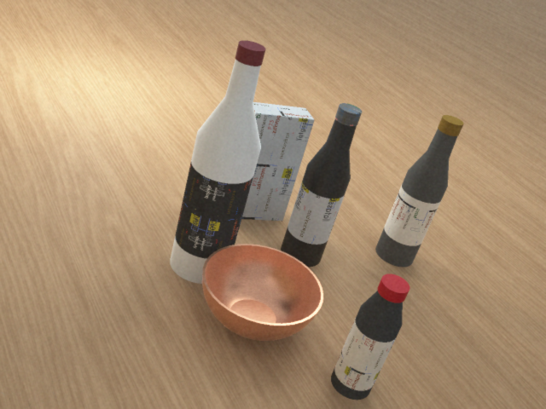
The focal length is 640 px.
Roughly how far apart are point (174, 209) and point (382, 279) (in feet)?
1.268

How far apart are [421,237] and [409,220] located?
0.131 feet

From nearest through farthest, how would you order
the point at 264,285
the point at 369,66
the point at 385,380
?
the point at 385,380 < the point at 264,285 < the point at 369,66

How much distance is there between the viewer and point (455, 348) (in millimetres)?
820

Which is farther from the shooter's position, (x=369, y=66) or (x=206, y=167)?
(x=369, y=66)

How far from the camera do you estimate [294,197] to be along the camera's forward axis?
104.8 cm

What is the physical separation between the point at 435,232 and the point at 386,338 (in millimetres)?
452

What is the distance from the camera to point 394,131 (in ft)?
4.620

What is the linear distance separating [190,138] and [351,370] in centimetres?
58.4

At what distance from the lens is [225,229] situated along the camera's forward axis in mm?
765

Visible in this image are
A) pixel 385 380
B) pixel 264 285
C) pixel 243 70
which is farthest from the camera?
pixel 264 285

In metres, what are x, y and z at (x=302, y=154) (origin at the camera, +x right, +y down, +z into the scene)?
(0.042, -0.072, 0.916)

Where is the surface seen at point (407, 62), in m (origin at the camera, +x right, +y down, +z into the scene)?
(0.403, -0.426, 1.909)

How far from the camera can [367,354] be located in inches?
26.24

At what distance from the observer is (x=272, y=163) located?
2.982ft

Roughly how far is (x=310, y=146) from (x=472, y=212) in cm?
32.6

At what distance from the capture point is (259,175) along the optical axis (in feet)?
3.003

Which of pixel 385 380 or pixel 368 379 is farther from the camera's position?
pixel 385 380

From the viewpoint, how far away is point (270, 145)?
89.1cm

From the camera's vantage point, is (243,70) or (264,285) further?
(264,285)

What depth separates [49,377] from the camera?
2.046ft

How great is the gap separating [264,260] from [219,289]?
0.070 m

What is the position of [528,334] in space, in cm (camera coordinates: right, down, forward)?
(35.6, 18.1, 88.8)
